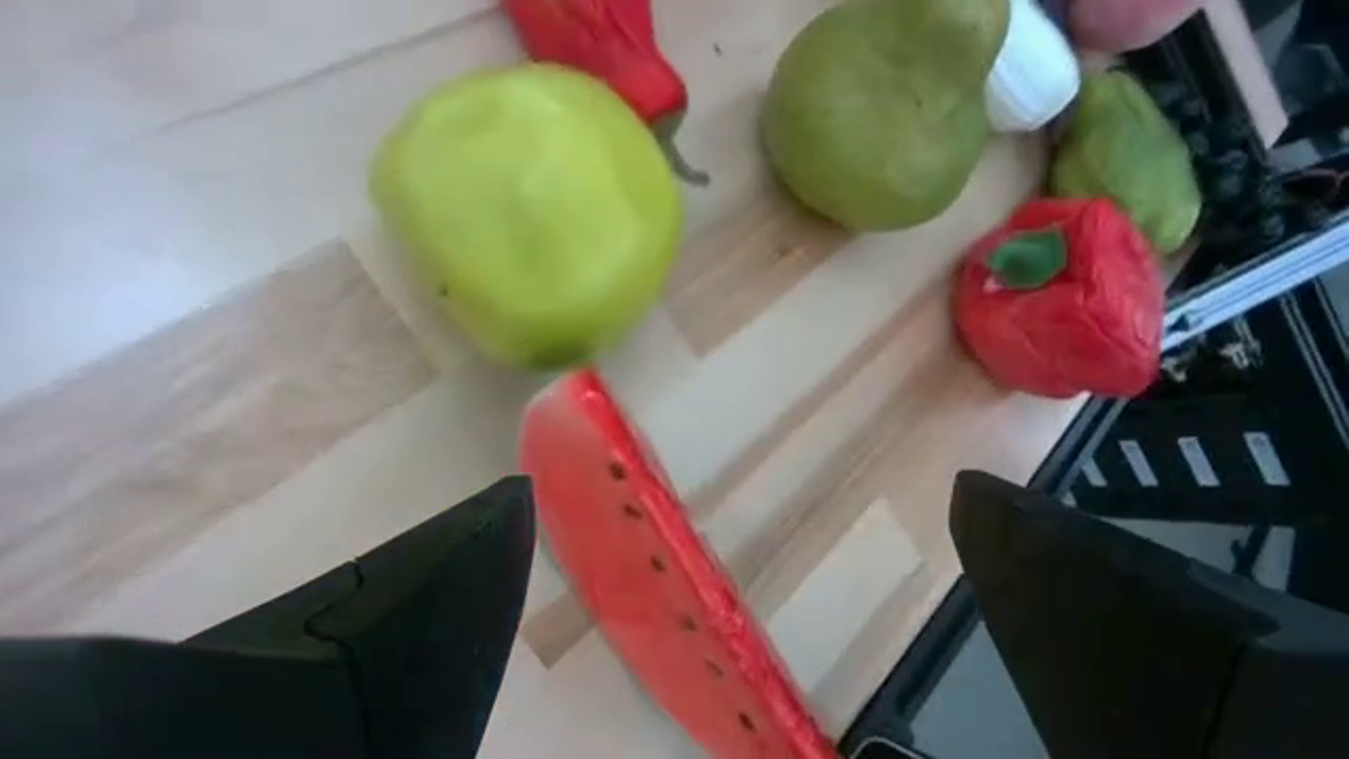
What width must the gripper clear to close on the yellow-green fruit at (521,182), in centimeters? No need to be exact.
about 6 cm

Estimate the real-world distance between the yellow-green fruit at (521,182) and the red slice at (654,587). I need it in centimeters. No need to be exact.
about 10 cm

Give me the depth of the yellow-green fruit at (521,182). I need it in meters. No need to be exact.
about 0.15 m

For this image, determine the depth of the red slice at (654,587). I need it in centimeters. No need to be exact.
about 17 cm

